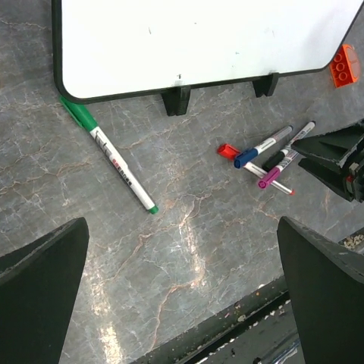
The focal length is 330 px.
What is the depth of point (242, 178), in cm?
41.4
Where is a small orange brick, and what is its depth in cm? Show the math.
Location: (343, 65)
Edge pixels: (330, 70), (358, 60)
Size in the image = sqrt((358 - 330)**2 + (70 - 60)**2) = 30 px
Physical size ~ 4.8 cm
Depth = focal length * physical size / size in the image = 330 * 4.8 / 30 = 52.8 cm
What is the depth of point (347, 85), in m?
0.59
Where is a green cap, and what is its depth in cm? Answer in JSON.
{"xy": [80, 115], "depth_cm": 29.0}
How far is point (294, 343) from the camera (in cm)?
44.5
